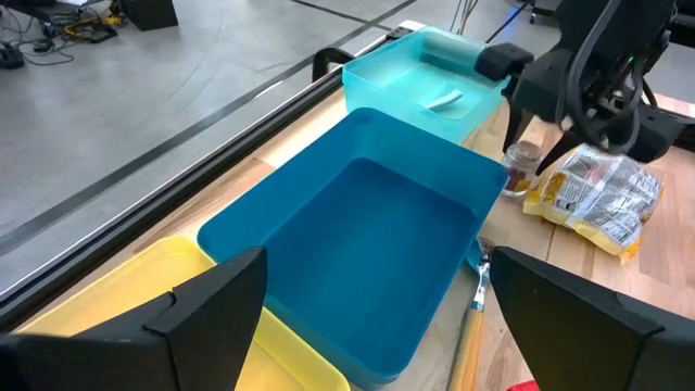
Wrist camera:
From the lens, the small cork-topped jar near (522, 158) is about 15.3 in away.
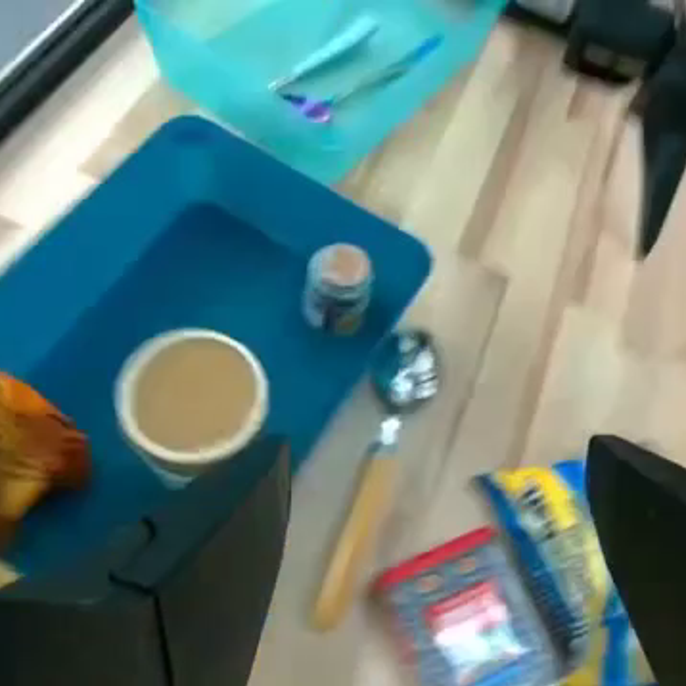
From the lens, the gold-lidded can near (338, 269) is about 14.0 in away.
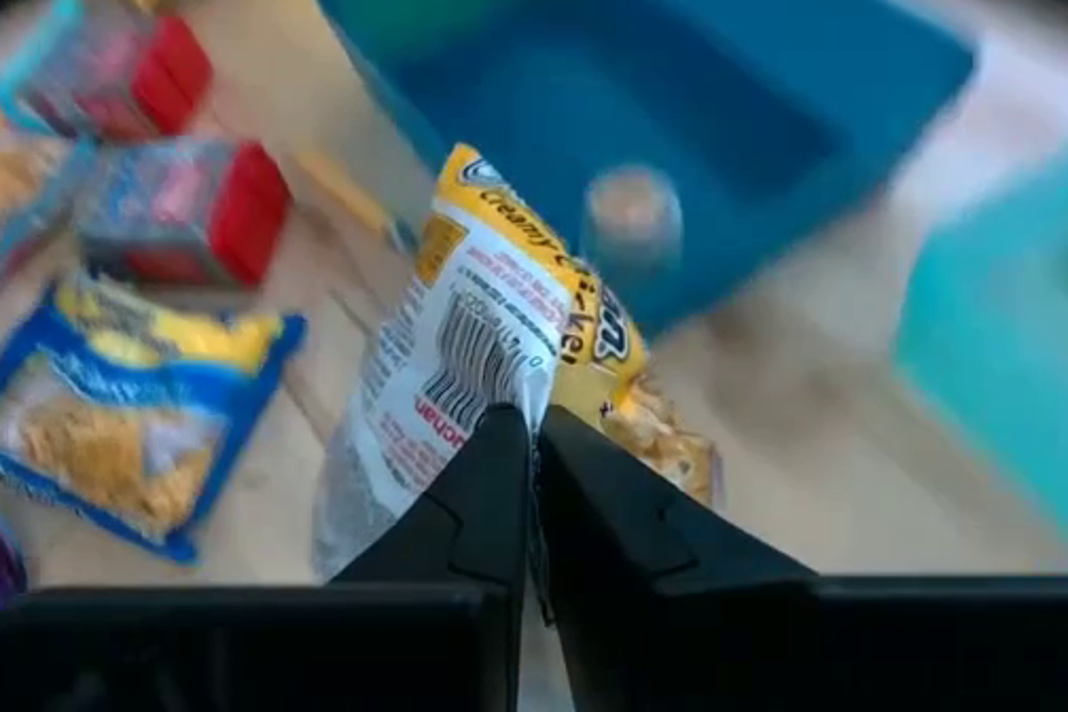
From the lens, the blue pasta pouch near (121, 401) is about 11.4 in away.
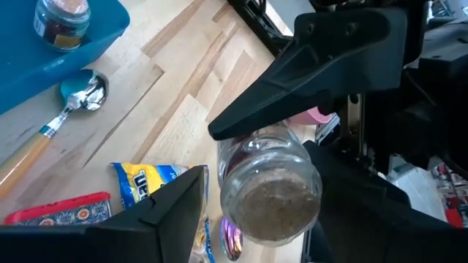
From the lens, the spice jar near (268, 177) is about 3.1 in away.
